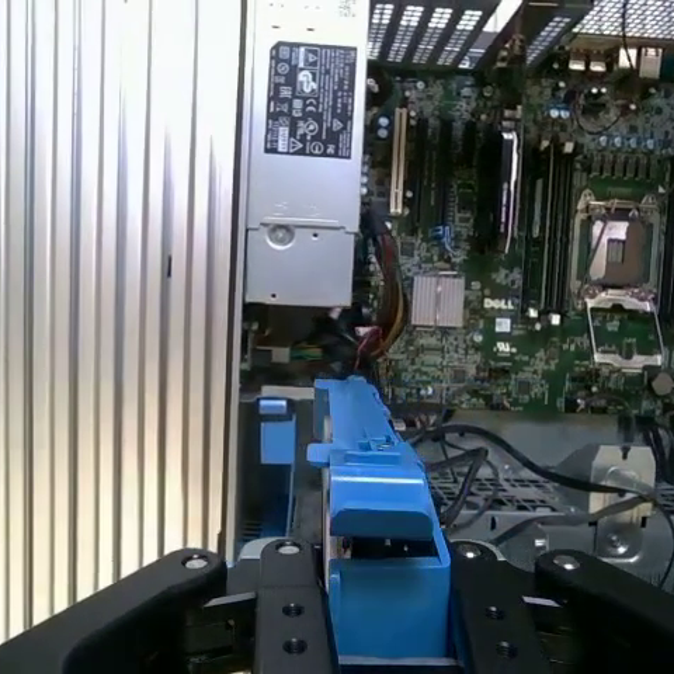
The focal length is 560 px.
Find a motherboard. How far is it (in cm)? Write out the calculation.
Location: (551, 218)
Opposite edges: (536, 412), (544, 76)
Size in the image = √((544 - 536)² + (412 - 76)²) = 336 px
Physical size ≈ 29.4 cm
Distance = focal length × physical size / size in the image = 560 × 29.4 / 336 = 49.0 cm
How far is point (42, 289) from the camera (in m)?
0.509
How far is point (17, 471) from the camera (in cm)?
51.3
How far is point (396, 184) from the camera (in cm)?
47.0
